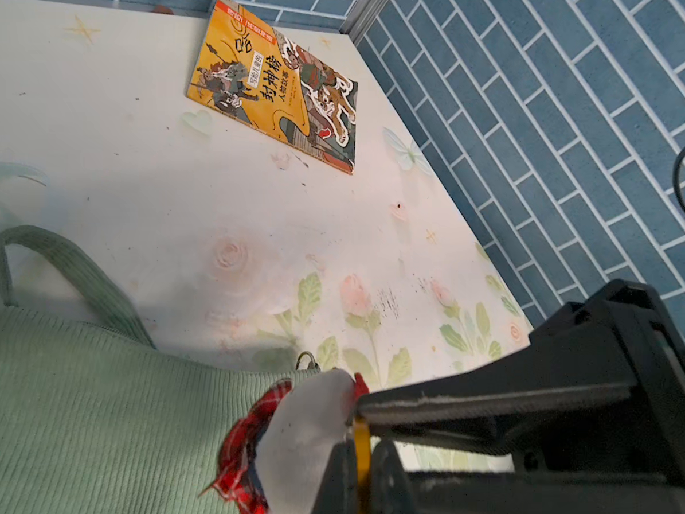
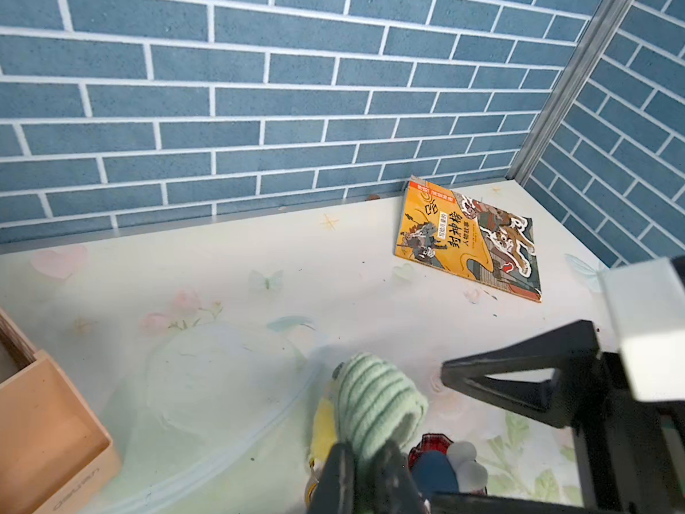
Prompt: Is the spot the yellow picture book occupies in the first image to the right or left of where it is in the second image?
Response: left

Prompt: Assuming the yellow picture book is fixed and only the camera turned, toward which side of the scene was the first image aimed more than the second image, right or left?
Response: right

